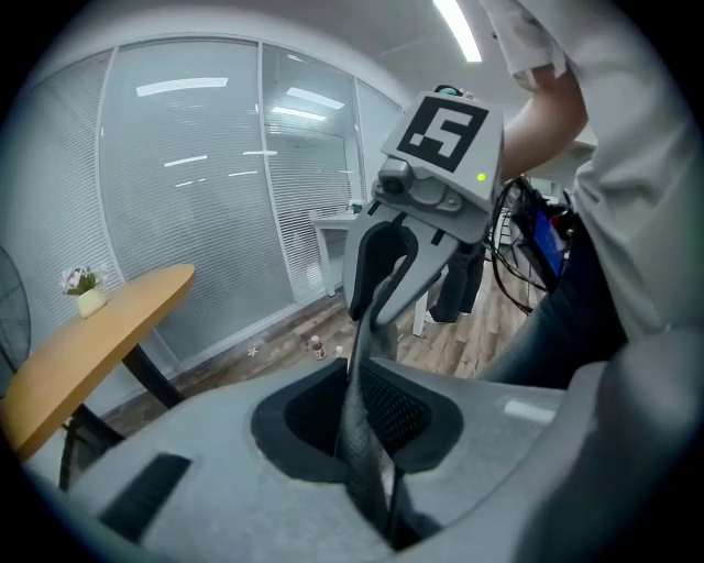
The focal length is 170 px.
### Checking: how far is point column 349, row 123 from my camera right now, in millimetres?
1359 millimetres

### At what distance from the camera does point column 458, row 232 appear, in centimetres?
11.7 centimetres

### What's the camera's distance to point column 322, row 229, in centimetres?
140.1 centimetres

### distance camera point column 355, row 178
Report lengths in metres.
1.631 metres

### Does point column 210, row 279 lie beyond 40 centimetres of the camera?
yes

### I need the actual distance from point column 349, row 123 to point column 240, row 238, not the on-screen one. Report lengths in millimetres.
1564 millimetres

